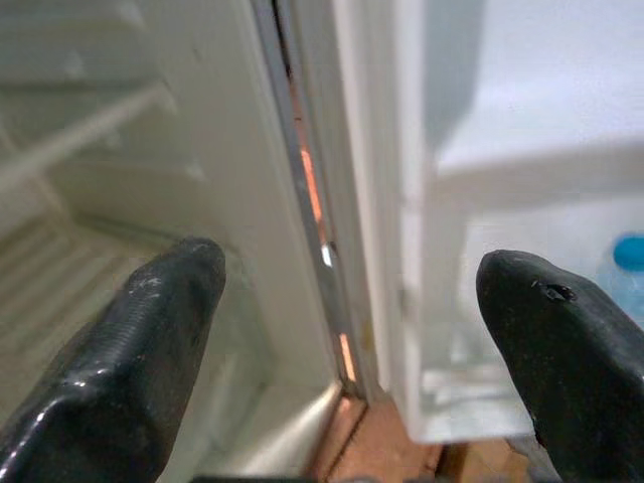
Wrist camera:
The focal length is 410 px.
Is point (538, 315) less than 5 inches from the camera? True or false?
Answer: true
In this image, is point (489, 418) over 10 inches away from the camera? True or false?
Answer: true
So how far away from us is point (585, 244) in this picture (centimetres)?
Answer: approximately 35.1 centimetres
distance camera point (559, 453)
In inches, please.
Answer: approximately 2.8 inches
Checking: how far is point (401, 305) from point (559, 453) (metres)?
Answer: approximately 0.229 metres
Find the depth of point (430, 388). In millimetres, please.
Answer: approximately 387 millimetres
